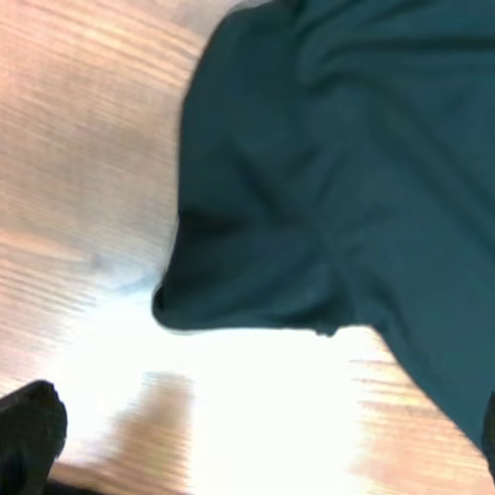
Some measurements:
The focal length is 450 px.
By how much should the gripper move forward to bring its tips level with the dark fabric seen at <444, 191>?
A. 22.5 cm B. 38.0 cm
A
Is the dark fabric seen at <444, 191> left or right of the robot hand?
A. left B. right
B
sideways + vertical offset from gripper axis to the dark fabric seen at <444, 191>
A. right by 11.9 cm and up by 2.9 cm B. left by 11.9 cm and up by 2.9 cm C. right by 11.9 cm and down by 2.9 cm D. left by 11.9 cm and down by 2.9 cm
C
